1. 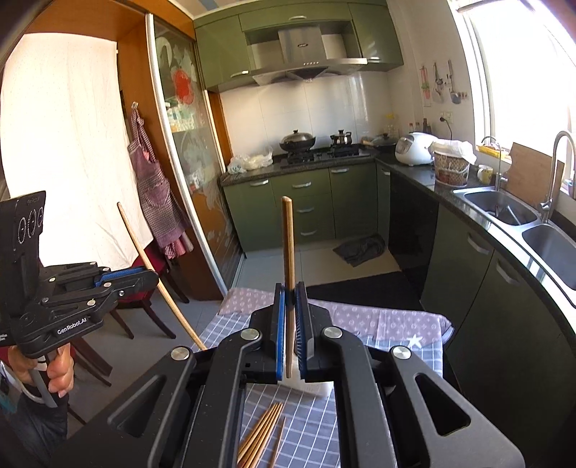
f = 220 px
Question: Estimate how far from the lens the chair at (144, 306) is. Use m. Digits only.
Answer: 1.2

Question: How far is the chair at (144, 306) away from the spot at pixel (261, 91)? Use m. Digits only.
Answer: 2.1

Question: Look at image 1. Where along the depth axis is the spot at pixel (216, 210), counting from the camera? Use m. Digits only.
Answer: 1.7

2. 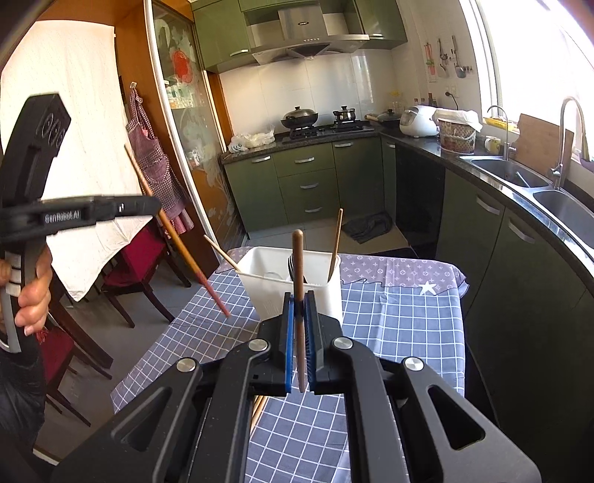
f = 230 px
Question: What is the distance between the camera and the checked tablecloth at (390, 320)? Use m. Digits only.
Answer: 0.4

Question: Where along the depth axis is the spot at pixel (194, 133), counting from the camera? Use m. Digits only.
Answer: 1.3

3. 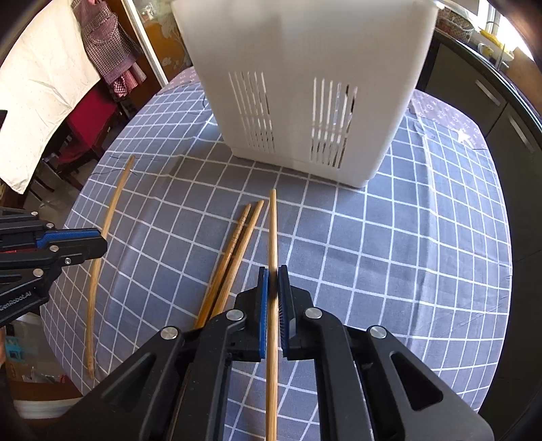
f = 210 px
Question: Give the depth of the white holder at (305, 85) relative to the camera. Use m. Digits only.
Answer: 0.1

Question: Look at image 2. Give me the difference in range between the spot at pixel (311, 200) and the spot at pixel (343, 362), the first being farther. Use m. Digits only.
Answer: 1.8

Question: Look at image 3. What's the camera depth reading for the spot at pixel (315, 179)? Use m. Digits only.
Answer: 0.2

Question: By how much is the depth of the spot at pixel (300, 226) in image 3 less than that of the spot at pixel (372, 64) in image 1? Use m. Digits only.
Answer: 1.2

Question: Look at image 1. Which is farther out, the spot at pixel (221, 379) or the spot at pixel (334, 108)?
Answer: spot at pixel (334, 108)

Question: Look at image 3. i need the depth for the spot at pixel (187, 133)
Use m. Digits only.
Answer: 0.2

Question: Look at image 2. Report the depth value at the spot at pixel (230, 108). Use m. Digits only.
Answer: 1.9

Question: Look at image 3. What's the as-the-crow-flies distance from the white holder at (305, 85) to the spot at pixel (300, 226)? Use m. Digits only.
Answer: 0.1

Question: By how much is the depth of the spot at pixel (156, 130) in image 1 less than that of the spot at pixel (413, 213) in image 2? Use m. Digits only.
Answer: 0.3

